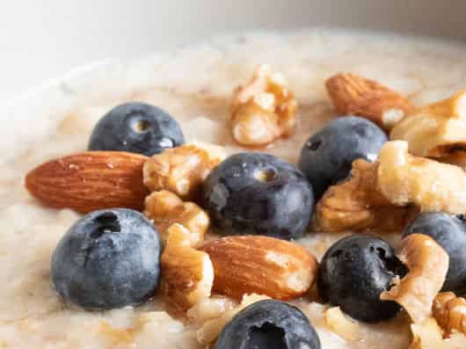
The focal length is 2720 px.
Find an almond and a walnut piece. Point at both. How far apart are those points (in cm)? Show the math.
Almond: at (90, 182), depth ≈ 45.9 cm
Walnut piece: at (451, 123), depth ≈ 46.2 cm
Offset across the image ≈ 6.2 cm
Depth offset = 46.2 - 45.9 = 0.3 cm
Distance = √(offset across the image² + depth offset²) = √(6.2² + 0.3²) = 6.2 cm
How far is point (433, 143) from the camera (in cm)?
46.2
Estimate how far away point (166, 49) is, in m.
0.511
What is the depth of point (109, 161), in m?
0.460
